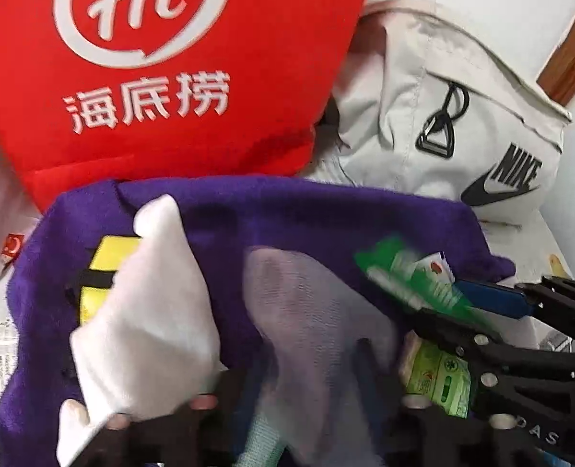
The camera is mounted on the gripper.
distance camera to point (367, 260) (millimetres): 193
depth at point (266, 424) (millimetres): 119
point (289, 417) distance from viewpoint (millimetres): 120
point (405, 332) distance from lens (millimetres): 173
point (156, 427) depth (millimetres): 65
